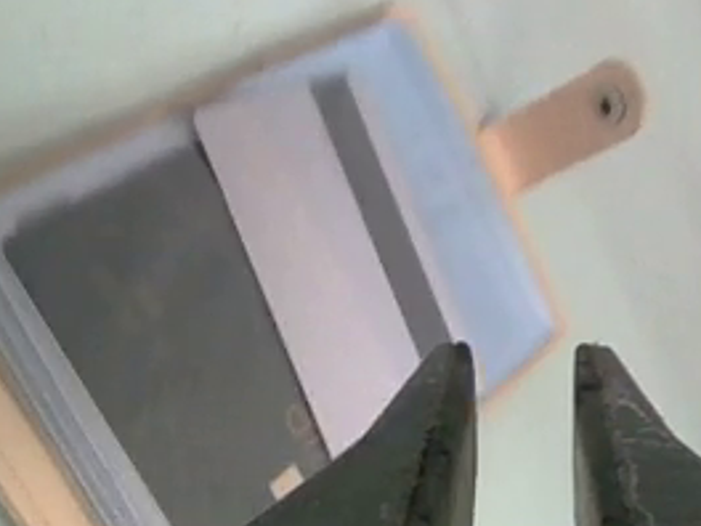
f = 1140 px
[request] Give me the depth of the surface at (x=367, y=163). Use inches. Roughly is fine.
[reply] ~11 in
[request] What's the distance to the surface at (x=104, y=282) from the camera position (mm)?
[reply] ~228 mm
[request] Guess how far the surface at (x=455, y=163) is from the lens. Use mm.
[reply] ~301 mm
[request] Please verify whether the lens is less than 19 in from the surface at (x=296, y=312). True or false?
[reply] true
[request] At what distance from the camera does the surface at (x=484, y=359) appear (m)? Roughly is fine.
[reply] ~0.29 m
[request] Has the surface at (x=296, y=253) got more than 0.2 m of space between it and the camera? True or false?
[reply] true
